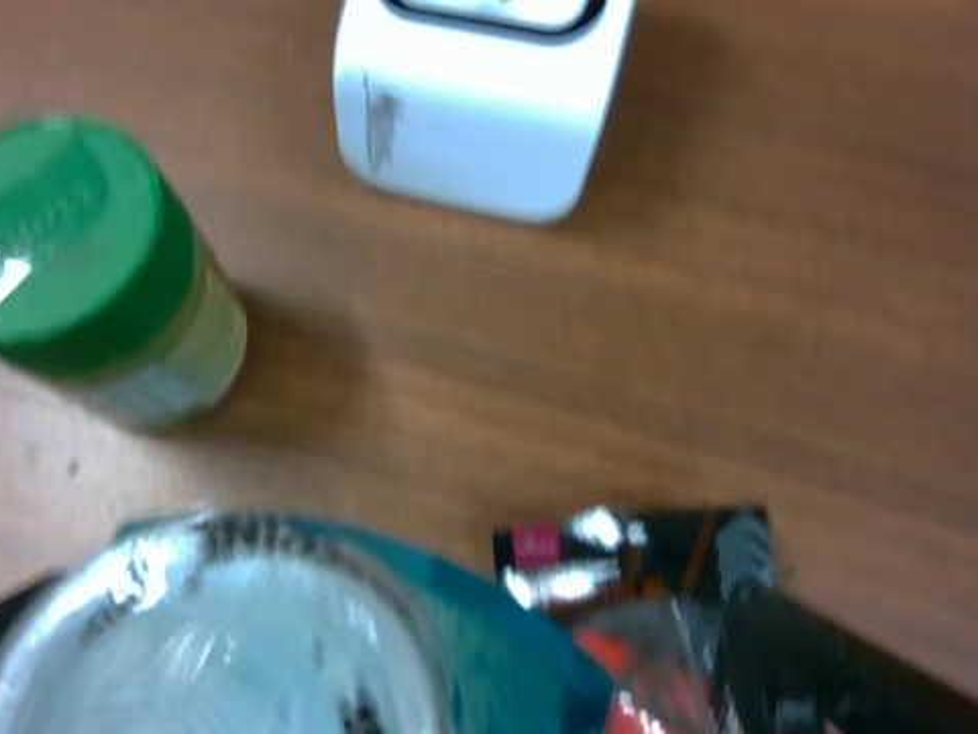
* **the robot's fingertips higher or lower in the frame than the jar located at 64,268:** lower
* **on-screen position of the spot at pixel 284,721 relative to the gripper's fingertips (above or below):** below
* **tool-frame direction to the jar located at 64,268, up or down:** up
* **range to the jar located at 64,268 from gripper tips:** 119mm
